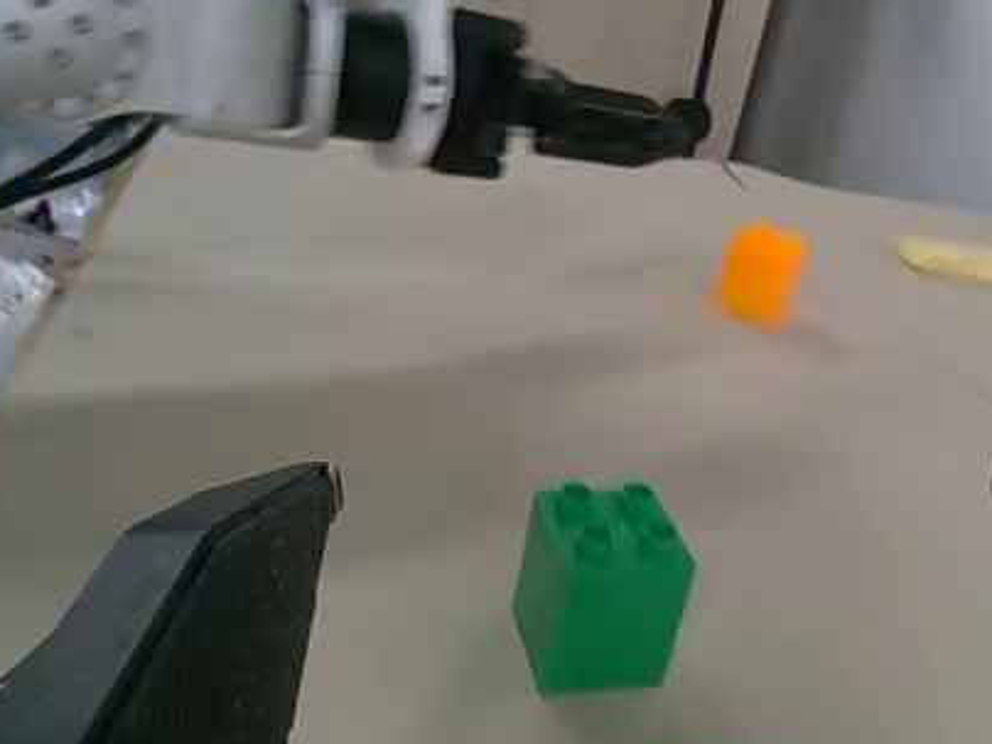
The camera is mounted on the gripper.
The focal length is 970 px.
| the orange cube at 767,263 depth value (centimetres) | 48 |
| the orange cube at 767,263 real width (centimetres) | 4 |
